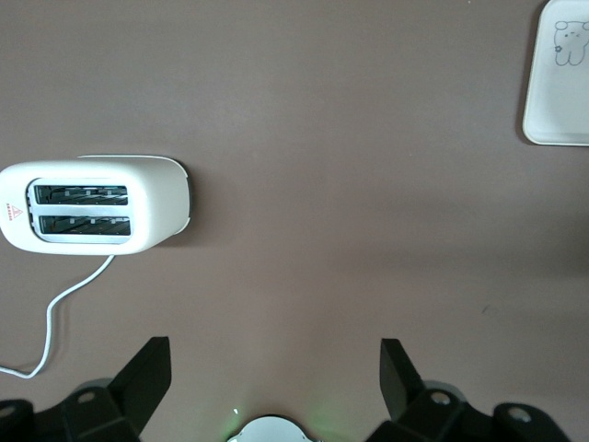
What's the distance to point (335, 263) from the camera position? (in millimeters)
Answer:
About 640 mm.
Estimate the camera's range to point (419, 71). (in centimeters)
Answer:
About 56.9 cm.
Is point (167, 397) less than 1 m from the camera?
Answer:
Yes.
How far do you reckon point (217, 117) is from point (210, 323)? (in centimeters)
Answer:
About 37.6 cm.
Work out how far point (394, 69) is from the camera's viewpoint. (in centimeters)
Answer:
About 56.9 cm.
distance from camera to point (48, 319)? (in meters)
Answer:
About 0.680 m.
